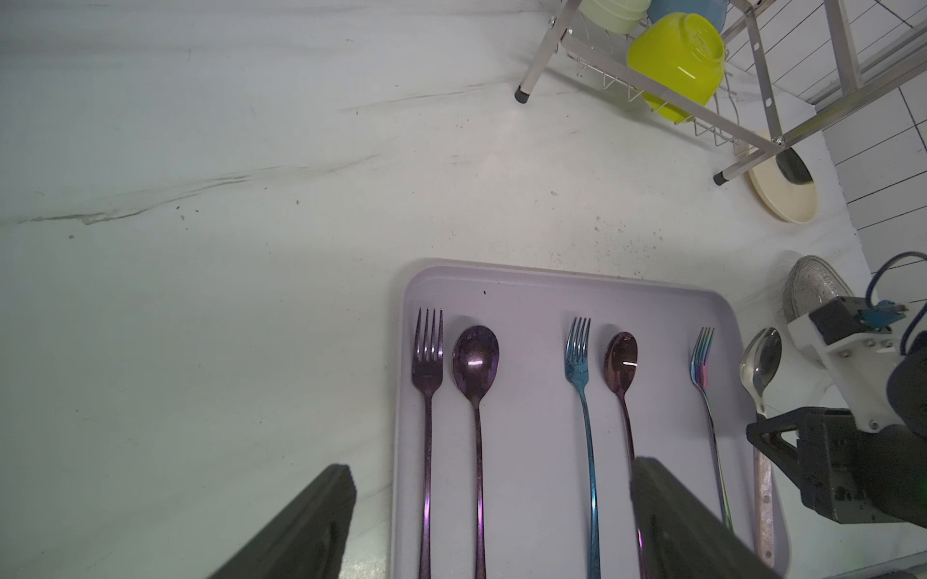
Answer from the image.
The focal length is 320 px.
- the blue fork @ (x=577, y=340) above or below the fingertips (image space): Above
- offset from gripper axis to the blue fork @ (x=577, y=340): Right 101 millimetres; down 91 millimetres
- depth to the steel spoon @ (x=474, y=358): 252 millimetres
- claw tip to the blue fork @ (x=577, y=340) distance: 232 millimetres
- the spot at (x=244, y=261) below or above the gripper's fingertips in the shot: Above
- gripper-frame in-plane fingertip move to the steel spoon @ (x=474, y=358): Right 4 millimetres; down 72 millimetres
